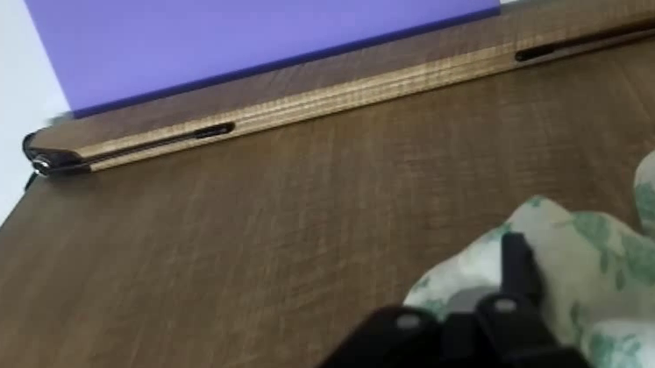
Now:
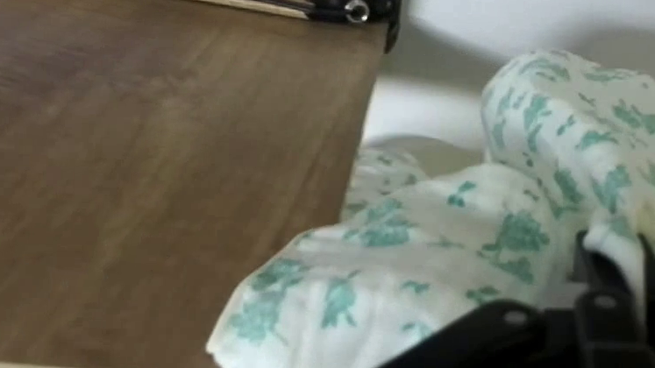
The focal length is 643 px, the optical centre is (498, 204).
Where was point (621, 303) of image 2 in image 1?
on the gripper
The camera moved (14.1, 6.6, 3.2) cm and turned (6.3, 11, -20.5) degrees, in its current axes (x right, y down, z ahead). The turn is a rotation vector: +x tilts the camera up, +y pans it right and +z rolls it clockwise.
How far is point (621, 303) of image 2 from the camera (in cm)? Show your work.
Match in image 1: it moves with the camera, so can't triangulate
Depth by eye ≈ 12.8 cm
